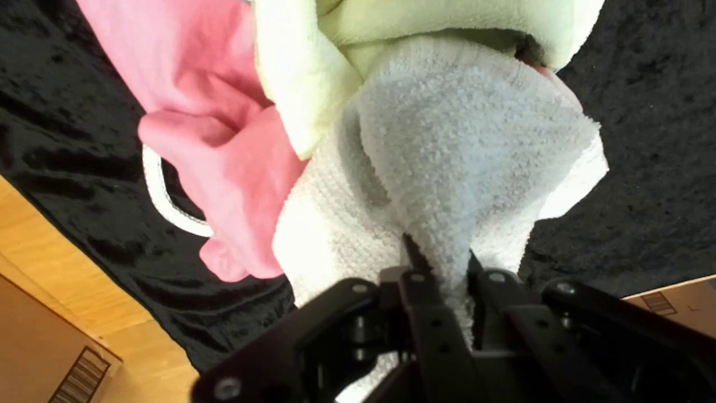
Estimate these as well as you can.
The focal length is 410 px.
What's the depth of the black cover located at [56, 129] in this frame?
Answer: about 32.7 cm
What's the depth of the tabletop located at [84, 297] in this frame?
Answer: about 43.7 cm
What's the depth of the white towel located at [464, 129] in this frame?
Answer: about 14.8 cm
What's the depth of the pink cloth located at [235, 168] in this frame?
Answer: about 24.1 cm
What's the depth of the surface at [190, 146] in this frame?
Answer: about 22.7 cm
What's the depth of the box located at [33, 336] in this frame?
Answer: about 42.3 cm
